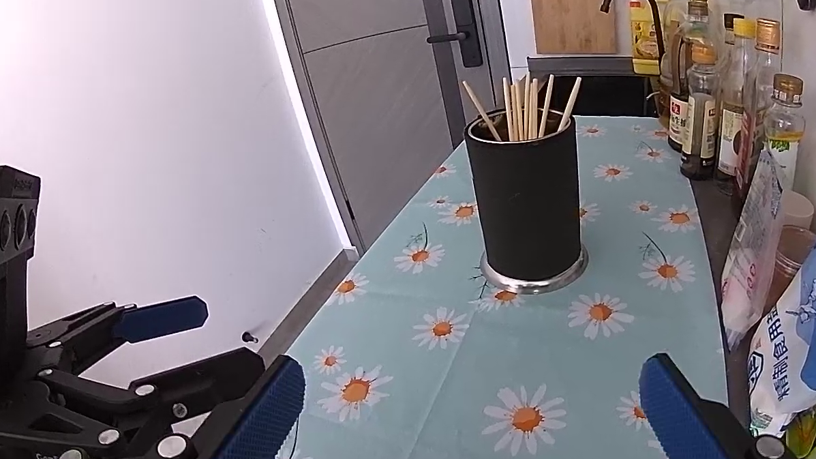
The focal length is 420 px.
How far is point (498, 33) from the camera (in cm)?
125.9
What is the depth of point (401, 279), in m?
0.486
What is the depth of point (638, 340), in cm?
35.0
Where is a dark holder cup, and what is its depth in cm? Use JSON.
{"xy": [525, 184], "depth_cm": 37.0}
